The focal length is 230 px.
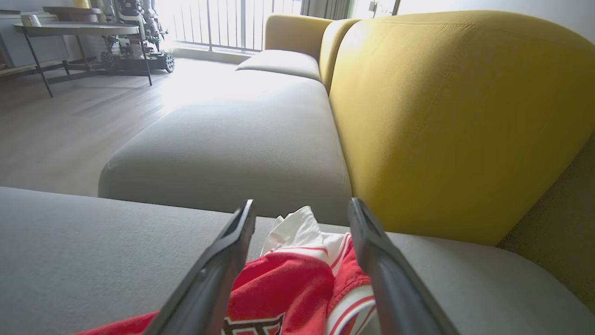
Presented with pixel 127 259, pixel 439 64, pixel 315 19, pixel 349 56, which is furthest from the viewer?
pixel 315 19

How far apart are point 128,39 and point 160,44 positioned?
0.997 feet

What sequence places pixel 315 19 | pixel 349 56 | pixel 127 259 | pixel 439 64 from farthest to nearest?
pixel 315 19
pixel 349 56
pixel 439 64
pixel 127 259

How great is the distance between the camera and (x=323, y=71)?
1.539 meters

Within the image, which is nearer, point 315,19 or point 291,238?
point 291,238

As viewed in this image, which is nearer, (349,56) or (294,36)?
(349,56)

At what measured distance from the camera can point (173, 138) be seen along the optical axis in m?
0.549

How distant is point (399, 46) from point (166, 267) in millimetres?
532

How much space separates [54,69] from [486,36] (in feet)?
10.261

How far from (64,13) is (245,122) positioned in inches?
100.04

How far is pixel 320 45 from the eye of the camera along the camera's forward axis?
7.112 feet

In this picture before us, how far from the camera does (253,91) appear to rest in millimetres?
916

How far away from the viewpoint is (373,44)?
23.77 inches

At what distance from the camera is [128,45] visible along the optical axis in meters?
2.268

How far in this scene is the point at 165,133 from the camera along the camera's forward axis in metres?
0.568

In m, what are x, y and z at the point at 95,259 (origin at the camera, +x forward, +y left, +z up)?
(0.251, 0.227, -0.103)

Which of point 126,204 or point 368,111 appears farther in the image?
point 368,111

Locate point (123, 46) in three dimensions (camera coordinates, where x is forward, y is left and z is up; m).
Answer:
(2.267, 1.755, 1.231)

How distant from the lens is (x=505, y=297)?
0.915 ft

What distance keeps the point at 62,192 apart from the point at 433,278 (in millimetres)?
1222

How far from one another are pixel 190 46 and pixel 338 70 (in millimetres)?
2941

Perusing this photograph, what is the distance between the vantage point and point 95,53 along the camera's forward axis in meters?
2.254

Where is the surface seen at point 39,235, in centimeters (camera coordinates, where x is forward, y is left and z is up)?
(27.0, 32.1, -8.3)
